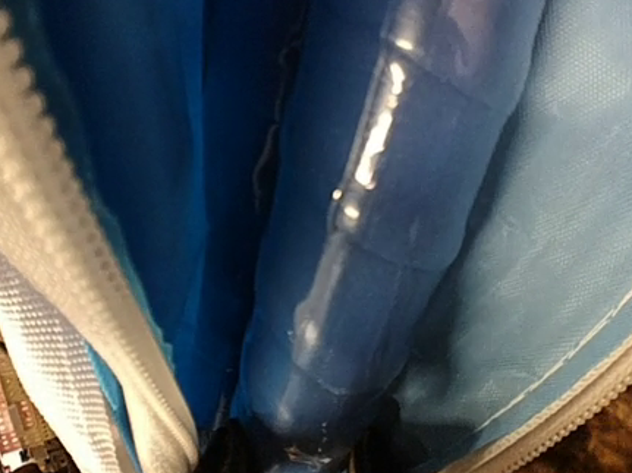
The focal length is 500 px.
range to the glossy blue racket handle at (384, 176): 6 cm
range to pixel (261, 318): 8 cm
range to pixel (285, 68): 7 cm
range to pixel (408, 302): 7 cm
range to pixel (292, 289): 7 cm
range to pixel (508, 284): 7 cm
